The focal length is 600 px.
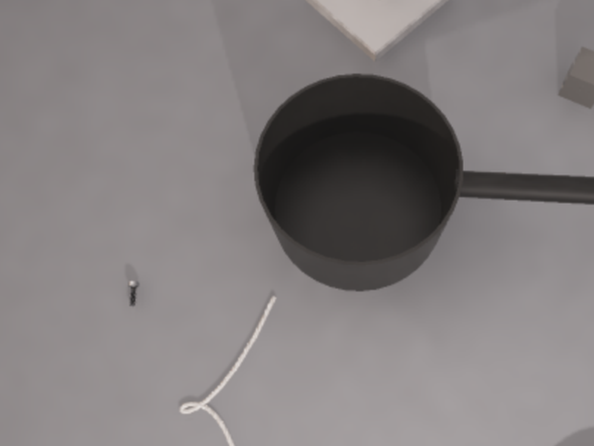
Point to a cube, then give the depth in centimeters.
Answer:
[587, 77], 56.1 centimeters

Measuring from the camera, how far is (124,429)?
52.4 cm

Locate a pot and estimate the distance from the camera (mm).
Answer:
[390, 181], 576 mm

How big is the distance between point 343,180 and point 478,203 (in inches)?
5.24

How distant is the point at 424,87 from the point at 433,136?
105 millimetres

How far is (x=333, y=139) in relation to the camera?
1.959ft

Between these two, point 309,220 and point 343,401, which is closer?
point 343,401

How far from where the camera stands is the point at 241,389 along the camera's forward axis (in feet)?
1.725

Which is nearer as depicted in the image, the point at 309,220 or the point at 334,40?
the point at 309,220

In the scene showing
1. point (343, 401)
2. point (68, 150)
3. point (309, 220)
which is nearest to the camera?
point (343, 401)

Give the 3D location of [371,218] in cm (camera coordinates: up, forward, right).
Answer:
(0.4, 56.5, 7.1)

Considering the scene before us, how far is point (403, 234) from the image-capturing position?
556 millimetres

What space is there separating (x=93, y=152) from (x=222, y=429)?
0.299 metres

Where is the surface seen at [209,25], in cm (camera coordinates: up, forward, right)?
(20.7, 66.0, -9.0)

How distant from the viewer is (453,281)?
54.0 cm

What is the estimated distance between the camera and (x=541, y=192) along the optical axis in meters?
0.454

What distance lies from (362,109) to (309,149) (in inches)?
2.71

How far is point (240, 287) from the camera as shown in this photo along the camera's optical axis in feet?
1.829

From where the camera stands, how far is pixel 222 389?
20.76 inches
